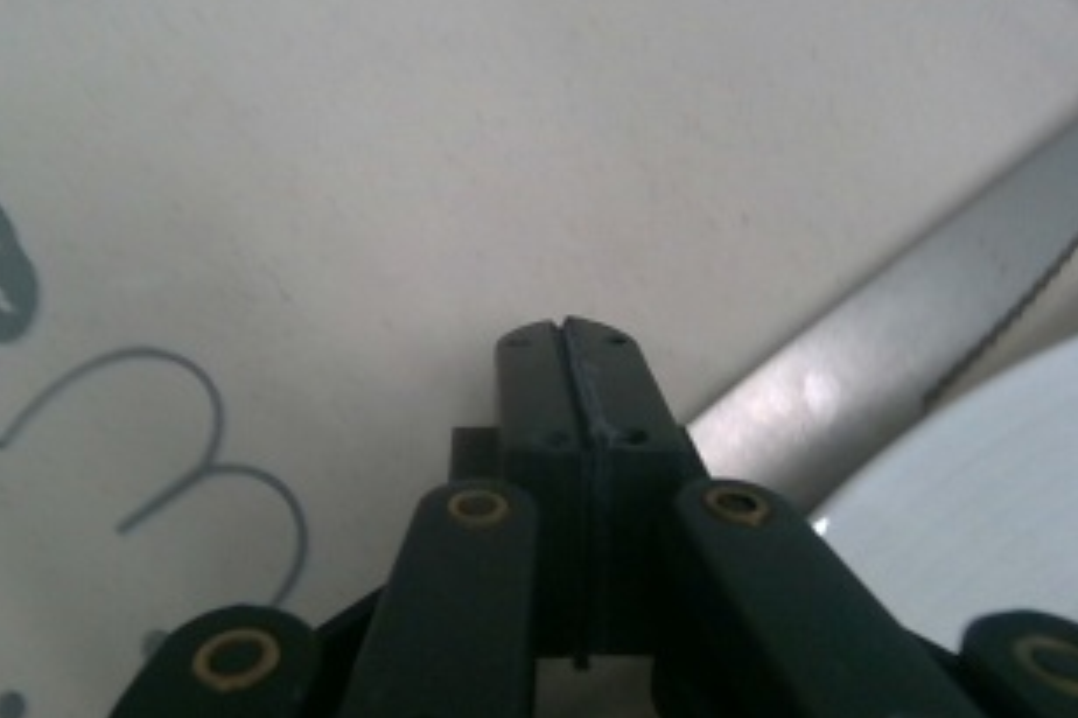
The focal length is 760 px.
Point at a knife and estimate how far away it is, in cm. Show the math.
Location: (859, 376)
Edge pixels: (926, 235), (1002, 327)
Size in pixels = √((1002 - 926)² + (327 - 235)²) = 119 px
Actual size ≈ 1.8 cm
Depth = focal length × actual size / size in pixels = 760 × 1.8 / 119 = 11.5 cm
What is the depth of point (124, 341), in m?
0.118
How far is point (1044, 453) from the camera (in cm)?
8.3
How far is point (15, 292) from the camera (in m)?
0.120
